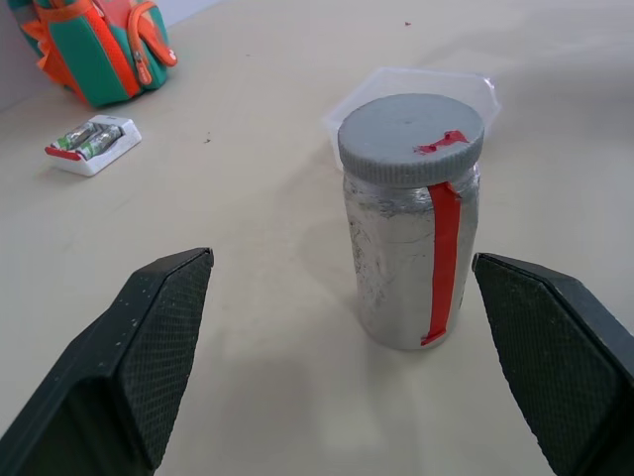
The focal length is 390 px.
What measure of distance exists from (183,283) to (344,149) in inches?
2.80

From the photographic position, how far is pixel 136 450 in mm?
65

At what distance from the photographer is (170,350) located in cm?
7.4

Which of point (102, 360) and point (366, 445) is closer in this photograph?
point (102, 360)

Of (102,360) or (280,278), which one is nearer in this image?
(102,360)

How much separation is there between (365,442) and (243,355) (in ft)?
0.222

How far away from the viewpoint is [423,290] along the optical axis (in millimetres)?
149

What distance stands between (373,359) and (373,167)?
0.093 m

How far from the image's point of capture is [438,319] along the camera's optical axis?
161 mm

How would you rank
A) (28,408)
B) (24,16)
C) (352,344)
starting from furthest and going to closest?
1. (24,16)
2. (352,344)
3. (28,408)

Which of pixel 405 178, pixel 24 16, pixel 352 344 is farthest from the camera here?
pixel 24 16

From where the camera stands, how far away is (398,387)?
0.540 ft

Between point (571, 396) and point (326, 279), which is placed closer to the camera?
point (571, 396)

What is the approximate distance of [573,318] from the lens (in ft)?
0.219

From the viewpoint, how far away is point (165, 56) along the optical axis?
1.510 ft

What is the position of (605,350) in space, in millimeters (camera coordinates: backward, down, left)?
(-60, 17, -45)

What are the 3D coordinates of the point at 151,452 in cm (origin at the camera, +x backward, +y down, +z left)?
(-6.6, 3.7, 2.8)

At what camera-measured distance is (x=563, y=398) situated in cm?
6.8

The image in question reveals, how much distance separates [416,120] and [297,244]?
120mm

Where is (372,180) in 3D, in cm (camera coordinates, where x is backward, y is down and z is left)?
(-12.5, -1.9, -1.8)

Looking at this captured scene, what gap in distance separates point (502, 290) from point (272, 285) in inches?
5.61

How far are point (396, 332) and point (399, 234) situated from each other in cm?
5.3

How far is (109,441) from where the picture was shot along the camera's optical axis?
60mm
